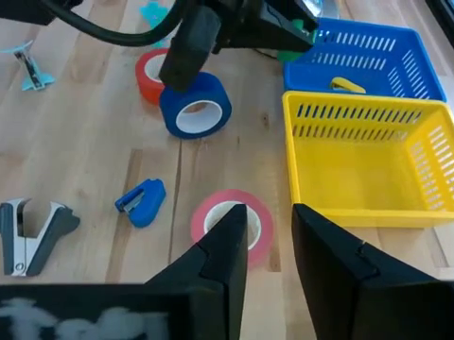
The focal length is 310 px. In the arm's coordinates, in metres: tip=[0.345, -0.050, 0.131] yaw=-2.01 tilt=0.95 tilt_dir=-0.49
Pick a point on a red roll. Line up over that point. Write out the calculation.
Red roll: pixel (148, 64)
Going straight down, the gripper lands at: (248, 301)
Gap right in the picture ≈ -0.104 m
Gap up in the picture ≈ 0.219 m
Picture right, in the arm's axes = (cos(yaw), sin(yaw)) = (cos(-2.01), sin(-2.01)) = (-0.425, -0.905)
Picture up, in the arm's axes = (-sin(yaw), cos(yaw)) = (0.905, -0.425)
Move = gap right * picture right + gap up * picture up = -0.104 * (-0.425, -0.905) + 0.219 * (0.905, -0.425) = (0.242, 0.001) m
Target = tip + move = (0.345, -0.050) + (0.242, 0.001) = (0.587, -0.049) m
Distance to move = sqrt(0.242^2 + 0.001^2) = 0.242 m
Lined up already (within 0.02 m)? 0.242 >= 0.02, so no
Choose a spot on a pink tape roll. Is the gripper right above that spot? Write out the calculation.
Pink tape roll: pixel (220, 202)
Going straight down, the gripper lands at: (248, 301)
Gap right in the picture ≈ -0.024 m
Gap up in the picture ≈ 0.067 m
Picture right, in the arm's axes = (cos(yaw), sin(yaw)) = (cos(-2.01), sin(-2.01)) = (-0.425, -0.905)
Picture up, in the arm's axes = (-sin(yaw), cos(yaw)) = (0.905, -0.425)
Move = gap right * picture right + gap up * picture up = -0.024 * (-0.425, -0.905) + 0.067 * (0.905, -0.425) = (0.071, -0.007) m
Target = tip + move = (0.345, -0.050) + (0.071, -0.007) = (0.416, -0.057) m
Distance to move = sqrt(0.071^2 + (-0.007)^2) = 0.071 m
Lined up (within 0.02 m)? 0.071 >= 0.02, so no
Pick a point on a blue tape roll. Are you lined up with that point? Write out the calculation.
Blue tape roll: pixel (190, 126)
Going straight down, the gripper lands at: (248, 301)
Gap right in the picture ≈ -0.055 m
Gap up in the picture ≈ 0.148 m
Picture right, in the arm's axes = (cos(yaw), sin(yaw)) = (cos(-2.01), sin(-2.01)) = (-0.425, -0.905)
Picture up, in the arm's axes = (-sin(yaw), cos(yaw)) = (0.905, -0.425)
Move = gap right * picture right + gap up * picture up = -0.055 * (-0.425, -0.905) + 0.148 * (0.905, -0.425) = (0.157, -0.013) m
Target = tip + move = (0.345, -0.050) + (0.157, -0.013) = (0.502, -0.063) m
Distance to move = sqrt(0.157^2 + (-0.013)^2) = 0.158 m
Lined up (within 0.02 m)? 0.158 >= 0.02, so no
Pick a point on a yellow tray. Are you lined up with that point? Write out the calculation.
Yellow tray: pixel (382, 170)
Going straight down, the gripper lands at: (248, 301)
Gap right in the picture ≈ 0.131 m
Gap up in the picture ≈ 0.122 m
Picture right, in the arm's axes = (cos(yaw), sin(yaw)) = (cos(-2.01), sin(-2.01)) = (-0.425, -0.905)
Picture up, in the arm's axes = (-sin(yaw), cos(yaw)) = (0.905, -0.425)
Move = gap right * picture right + gap up * picture up = 0.131 * (-0.425, -0.905) + 0.122 * (0.905, -0.425) = (0.055, -0.170) m
Target = tip + move = (0.345, -0.050) + (0.055, -0.170) = (0.400, -0.220) m
Distance to move = sqrt(0.055^2 + (-0.170)^2) = 0.179 m
Lined up (within 0.02 m)? 0.179 >= 0.02, so no
